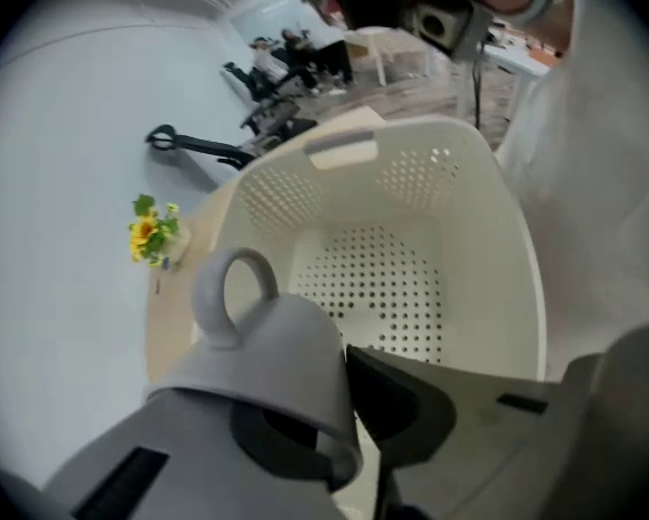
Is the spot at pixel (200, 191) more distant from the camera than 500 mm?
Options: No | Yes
Yes
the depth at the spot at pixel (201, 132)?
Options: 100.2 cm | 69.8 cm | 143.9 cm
100.2 cm
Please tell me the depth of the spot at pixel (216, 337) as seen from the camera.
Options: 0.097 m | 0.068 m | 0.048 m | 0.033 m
0.068 m
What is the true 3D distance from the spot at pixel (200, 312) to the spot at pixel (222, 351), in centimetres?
2.0 cm
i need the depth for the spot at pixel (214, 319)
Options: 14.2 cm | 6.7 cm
6.7 cm
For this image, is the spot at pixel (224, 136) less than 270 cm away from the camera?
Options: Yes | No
Yes
